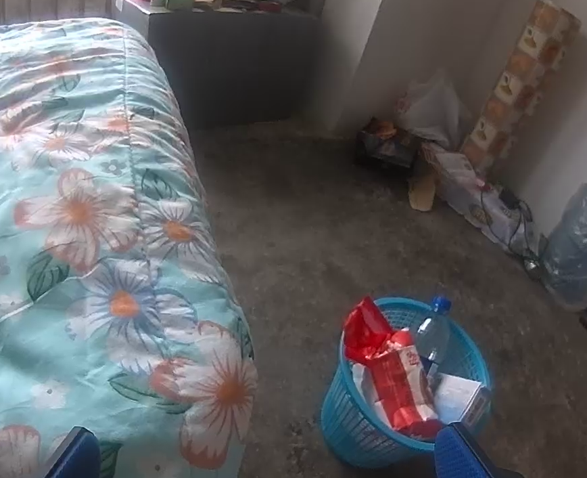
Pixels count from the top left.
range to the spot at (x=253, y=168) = 1.20 meters
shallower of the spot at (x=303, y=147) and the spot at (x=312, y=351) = the spot at (x=312, y=351)
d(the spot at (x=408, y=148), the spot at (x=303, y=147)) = 0.34 meters
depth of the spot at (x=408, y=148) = 1.31 meters
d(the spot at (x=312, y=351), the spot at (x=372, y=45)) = 1.02 meters
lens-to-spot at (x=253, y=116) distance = 1.39 meters
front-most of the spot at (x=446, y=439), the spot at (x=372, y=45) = the spot at (x=446, y=439)
